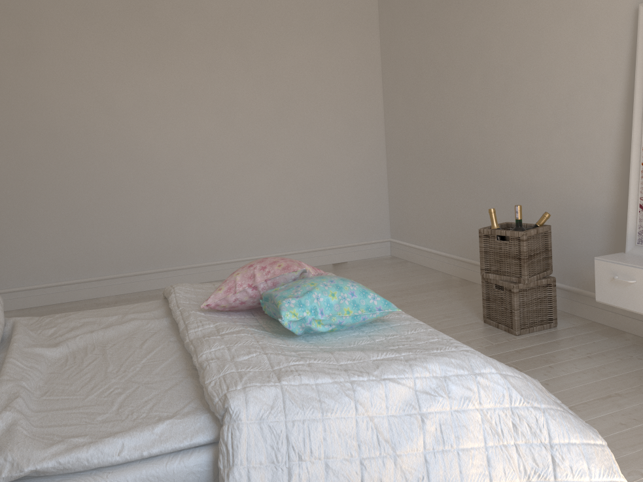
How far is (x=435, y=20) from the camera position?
414 cm

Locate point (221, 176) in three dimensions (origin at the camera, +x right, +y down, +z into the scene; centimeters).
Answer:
(-81, -52, 462)

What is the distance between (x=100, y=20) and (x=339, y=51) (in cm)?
192

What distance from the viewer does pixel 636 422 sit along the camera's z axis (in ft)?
6.91

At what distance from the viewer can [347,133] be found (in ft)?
16.3

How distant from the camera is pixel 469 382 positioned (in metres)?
1.42

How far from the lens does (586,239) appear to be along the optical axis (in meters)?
3.14

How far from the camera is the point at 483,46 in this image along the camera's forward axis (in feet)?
12.1

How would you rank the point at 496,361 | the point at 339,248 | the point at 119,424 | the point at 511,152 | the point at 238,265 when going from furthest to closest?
the point at 339,248 → the point at 238,265 → the point at 511,152 → the point at 496,361 → the point at 119,424

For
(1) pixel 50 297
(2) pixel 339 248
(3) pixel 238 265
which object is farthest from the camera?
(2) pixel 339 248

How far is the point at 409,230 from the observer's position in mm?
4922

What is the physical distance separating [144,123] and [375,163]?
199 cm

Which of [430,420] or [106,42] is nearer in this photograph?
[430,420]

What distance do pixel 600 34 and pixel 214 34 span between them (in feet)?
9.31

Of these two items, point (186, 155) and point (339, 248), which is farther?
point (339, 248)

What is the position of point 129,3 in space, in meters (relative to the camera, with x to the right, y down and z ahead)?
(-1.44, -1.78, 4.19)

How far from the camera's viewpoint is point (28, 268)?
4.21 meters

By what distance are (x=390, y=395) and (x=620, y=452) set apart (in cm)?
105

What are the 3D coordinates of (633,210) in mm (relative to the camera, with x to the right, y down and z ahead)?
(1457, -144, 2684)

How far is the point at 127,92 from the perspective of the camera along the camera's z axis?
14.0 ft

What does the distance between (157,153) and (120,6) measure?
1.13 metres

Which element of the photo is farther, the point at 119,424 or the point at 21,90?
the point at 21,90

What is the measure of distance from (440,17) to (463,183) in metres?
1.23
